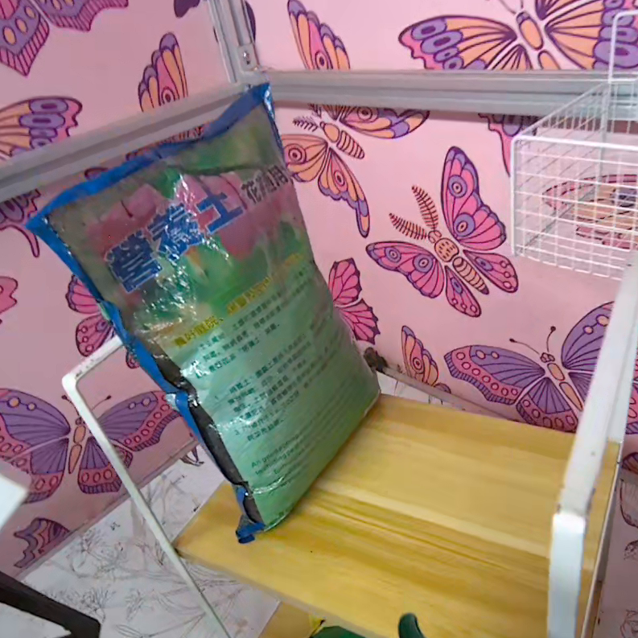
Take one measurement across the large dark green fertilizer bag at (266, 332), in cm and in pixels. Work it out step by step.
Physical size ≈ 22.2 cm
Edge pixels: (146, 153), (342, 445)
Size in the image = √((342 − 146)² + (445 − 153)²) = 352 px
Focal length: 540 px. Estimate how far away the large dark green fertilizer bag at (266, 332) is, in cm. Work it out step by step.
Distance = focal length × physical size / size in the image = 540 × 22.2 / 352 = 34.1 cm
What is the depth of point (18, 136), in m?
0.59
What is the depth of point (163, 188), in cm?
31.3
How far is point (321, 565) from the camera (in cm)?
37.6
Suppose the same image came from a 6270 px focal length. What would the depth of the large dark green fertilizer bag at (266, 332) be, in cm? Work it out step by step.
Distance = focal length × physical size / size in the image = 6270 × 22.2 / 352 = 395.4 cm
